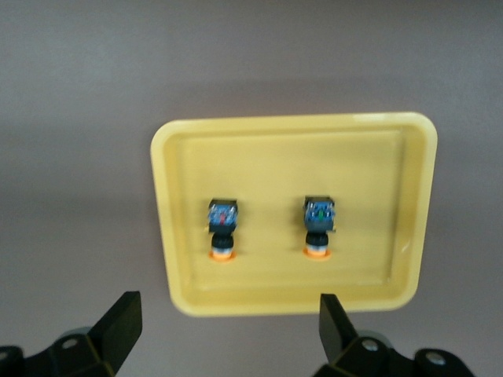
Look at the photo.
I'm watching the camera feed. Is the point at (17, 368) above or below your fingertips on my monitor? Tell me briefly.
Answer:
The point at (17, 368) appears below the fingertips in the shot.
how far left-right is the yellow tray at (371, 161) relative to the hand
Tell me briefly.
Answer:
Something like 6.4 inches right.
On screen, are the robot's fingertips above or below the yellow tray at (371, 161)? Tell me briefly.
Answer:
In the picture, the robot's fingertips are below the yellow tray at (371, 161).
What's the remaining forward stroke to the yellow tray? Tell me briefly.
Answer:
Around 8.9 inches forward.
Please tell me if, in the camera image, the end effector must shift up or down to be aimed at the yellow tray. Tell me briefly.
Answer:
Nudge it up.
